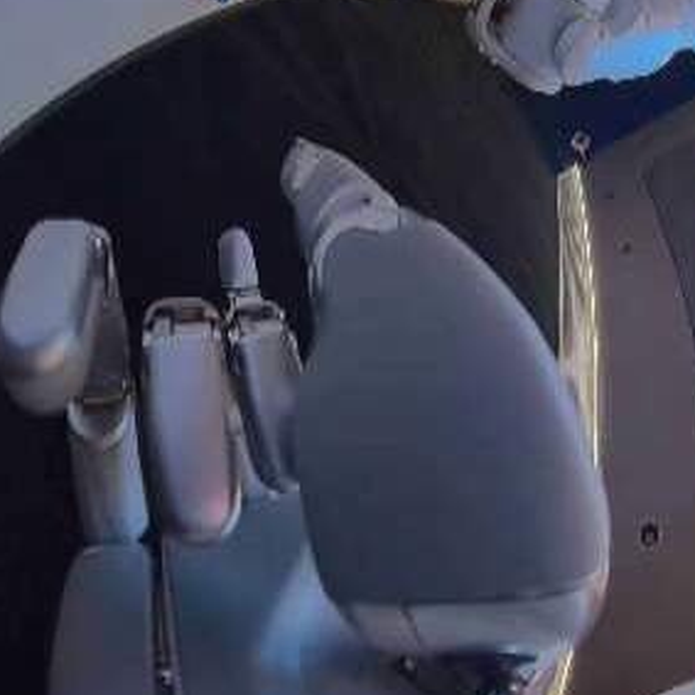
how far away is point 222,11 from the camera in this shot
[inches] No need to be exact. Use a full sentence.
Point 222,11 is at a depth of 10in.
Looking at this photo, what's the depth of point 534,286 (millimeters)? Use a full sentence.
Point 534,286 sits 1471mm from the camera.
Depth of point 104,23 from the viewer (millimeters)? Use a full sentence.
The camera is separated from point 104,23 by 137mm.
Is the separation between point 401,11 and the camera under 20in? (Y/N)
N
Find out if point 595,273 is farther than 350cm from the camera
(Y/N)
N
